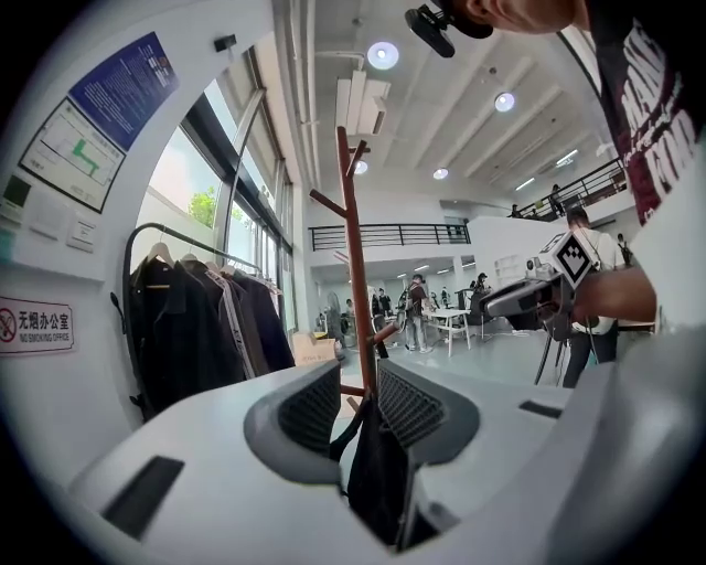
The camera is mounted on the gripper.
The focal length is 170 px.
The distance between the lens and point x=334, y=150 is 396.9 cm.
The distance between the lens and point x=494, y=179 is 518.6 cm.
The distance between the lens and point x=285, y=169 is 354.4 cm.
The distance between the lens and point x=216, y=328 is 41.1 cm.
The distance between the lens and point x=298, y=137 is 284.6 cm.
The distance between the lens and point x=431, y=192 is 545.5 cm.
